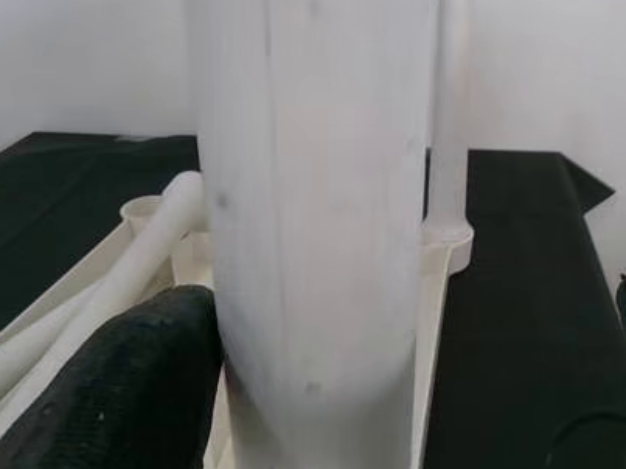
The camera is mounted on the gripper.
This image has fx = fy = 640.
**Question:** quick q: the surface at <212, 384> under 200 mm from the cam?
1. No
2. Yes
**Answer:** 2.

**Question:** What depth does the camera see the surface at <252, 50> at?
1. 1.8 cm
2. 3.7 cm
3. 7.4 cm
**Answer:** 3.

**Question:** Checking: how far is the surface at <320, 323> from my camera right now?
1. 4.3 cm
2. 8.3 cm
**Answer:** 2.

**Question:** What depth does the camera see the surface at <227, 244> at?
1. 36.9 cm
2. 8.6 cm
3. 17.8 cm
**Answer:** 2.

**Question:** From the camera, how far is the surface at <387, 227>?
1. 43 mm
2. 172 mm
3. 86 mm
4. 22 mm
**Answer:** 3.

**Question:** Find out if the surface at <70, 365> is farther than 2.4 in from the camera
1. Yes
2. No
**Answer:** 1.

